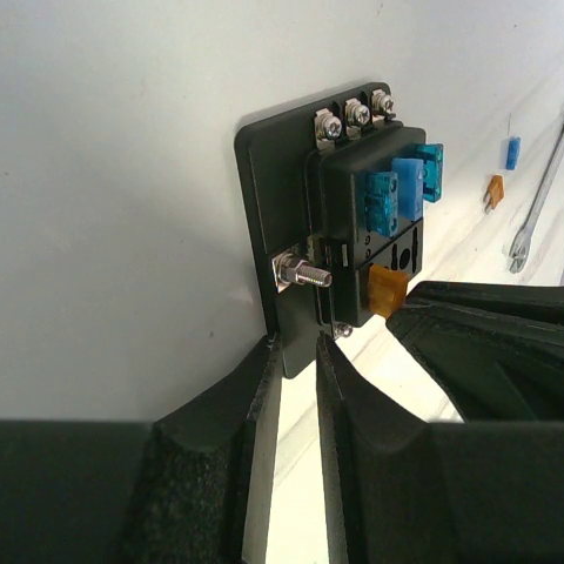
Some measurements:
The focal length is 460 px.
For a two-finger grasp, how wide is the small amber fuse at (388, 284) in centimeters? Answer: 1.1 centimeters
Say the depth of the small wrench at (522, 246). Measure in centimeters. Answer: 37.3 centimeters
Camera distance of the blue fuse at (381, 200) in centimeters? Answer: 12.4 centimeters
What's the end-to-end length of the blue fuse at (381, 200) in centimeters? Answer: 1.7 centimeters
